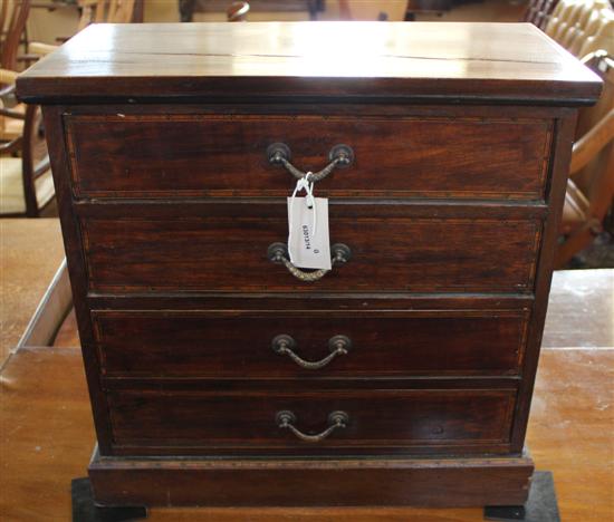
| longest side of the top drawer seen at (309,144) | 380mm |
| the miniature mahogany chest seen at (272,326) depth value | 1001mm |
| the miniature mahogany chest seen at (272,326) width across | 410mm |
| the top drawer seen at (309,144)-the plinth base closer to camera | the top drawer |
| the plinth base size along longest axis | 406mm |
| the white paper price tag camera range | 942mm |
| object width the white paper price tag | 32mm |
